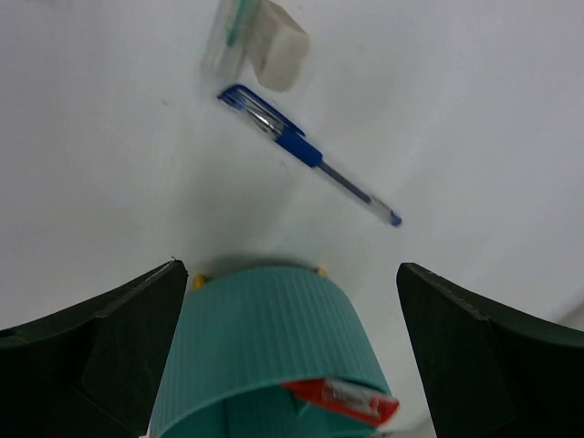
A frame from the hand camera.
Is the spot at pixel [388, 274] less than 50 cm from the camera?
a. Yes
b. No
a
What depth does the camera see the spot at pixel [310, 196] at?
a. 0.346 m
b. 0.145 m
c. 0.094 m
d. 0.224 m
d
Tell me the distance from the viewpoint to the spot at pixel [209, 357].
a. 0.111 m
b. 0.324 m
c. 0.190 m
c
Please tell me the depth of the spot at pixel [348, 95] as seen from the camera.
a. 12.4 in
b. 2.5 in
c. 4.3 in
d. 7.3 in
d
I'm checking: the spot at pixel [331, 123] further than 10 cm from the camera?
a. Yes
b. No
a
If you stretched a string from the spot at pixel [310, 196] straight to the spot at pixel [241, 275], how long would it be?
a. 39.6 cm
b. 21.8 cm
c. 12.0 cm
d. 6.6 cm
d
